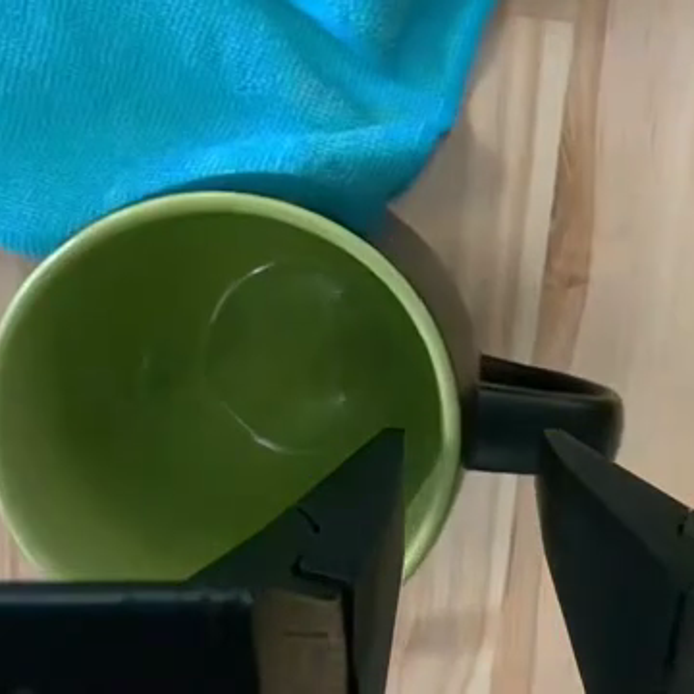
Compute the depth of the handle @ column 533, row 401 in camera coordinates. Measure in cm. 12.6 cm
Depth to the green-lined dark mug @ column 224, row 336, please. Measure in cm. 18.3 cm
What is the vertical displacement of the handle @ column 533, row 401 from the gripper axis in the gripper's own frame? Measure in cm. 0.3 cm up
Before grasping the green-lined dark mug @ column 224, row 336, does the gripper need to go left? (Y/N) Y
For alignment with the handle @ column 533, row 401, would you move the gripper left or right? right
